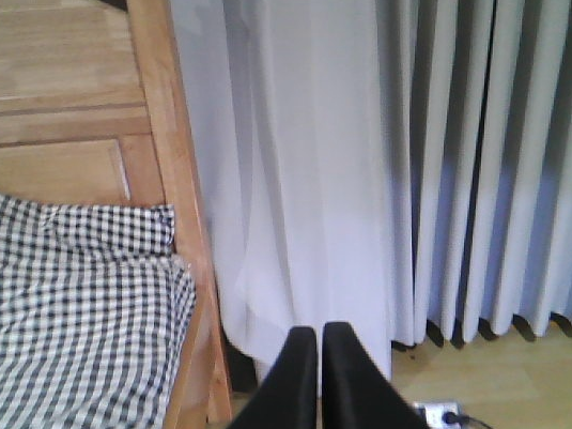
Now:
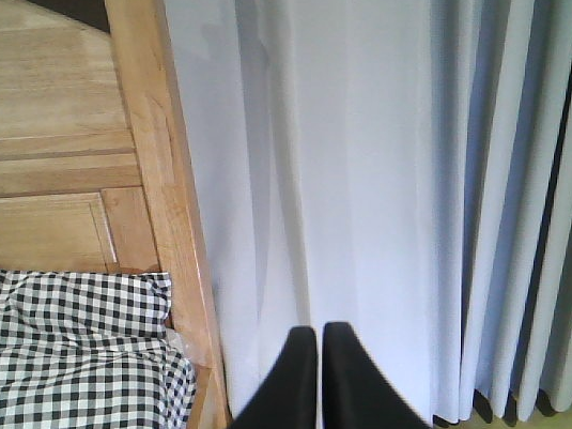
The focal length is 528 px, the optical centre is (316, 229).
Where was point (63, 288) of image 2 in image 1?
[89, 217]
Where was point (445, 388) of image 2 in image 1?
[401, 315]
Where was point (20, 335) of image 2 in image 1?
[58, 250]
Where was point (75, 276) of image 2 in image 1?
[98, 208]
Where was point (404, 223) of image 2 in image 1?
[360, 167]
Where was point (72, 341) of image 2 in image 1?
[97, 257]
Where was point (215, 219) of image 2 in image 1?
[207, 167]
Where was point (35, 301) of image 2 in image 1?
[67, 226]
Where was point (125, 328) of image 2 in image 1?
[139, 248]
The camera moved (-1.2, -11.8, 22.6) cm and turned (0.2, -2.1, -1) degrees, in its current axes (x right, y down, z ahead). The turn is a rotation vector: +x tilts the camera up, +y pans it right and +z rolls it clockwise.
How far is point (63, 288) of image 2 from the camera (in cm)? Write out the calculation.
Same point in image 1: (89, 217)
Lens distortion: small
Corrected for the turn = (89, 217) rotated by (-0.2, 2.1, 1) degrees = (112, 215)
Parallax in y = 215 - 288 = -73 px
Pixels from centre = 215 - 229 = -14 px
Depth = (focal length * move down - pixels from centre * move ahead) / parallax = (528 * (-11.8) - (-14) * 22.6) / (-73) = (-6230.4 - (-316.4)) / (-73) = -5914 / (-73) = 81.0 cm
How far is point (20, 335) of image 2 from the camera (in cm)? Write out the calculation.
Same point in image 1: (58, 250)
Lens distortion: small
Corrected for the turn = (58, 250) rotated by (-0.2, 2.1, 1) degrees = (81, 247)
Parallax in y = 247 - 335 = -88 px
Pixels from centre = 247 - 229 = 18 px
Depth = (focal length * move down - pixels from centre * move ahead) / parallax = (528 * (-11.8) - 18 * 22.6) / (-88) = (-6230.4 - 406.8) / (-88) = -6637.2 / (-88) = 75.4 cm
